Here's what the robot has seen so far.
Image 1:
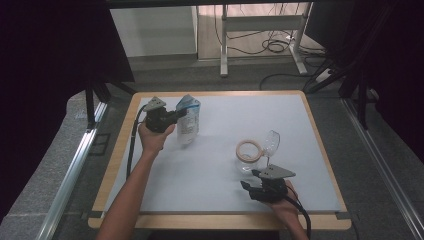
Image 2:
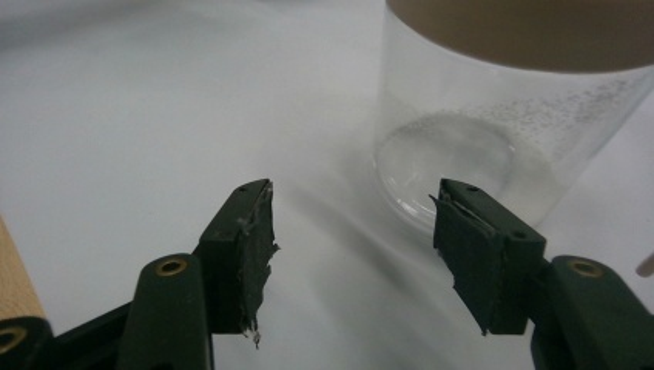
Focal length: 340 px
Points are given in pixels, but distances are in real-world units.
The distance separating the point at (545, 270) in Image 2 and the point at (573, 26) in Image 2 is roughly 4.8 centimeters.
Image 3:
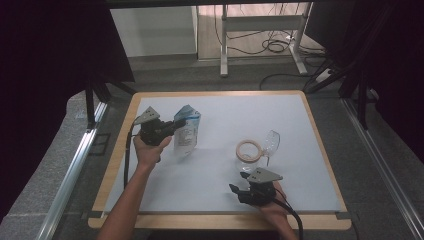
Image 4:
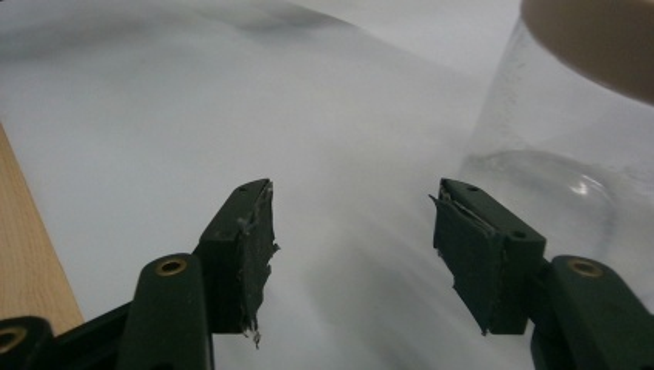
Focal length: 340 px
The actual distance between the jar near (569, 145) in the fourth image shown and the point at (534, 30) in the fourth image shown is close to 11.4 centimeters.
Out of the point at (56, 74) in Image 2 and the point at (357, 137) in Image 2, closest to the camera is the point at (357, 137) in Image 2.
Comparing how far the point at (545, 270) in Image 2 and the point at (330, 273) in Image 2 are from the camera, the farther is the point at (330, 273) in Image 2.
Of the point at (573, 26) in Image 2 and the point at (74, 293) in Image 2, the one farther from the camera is the point at (74, 293) in Image 2.
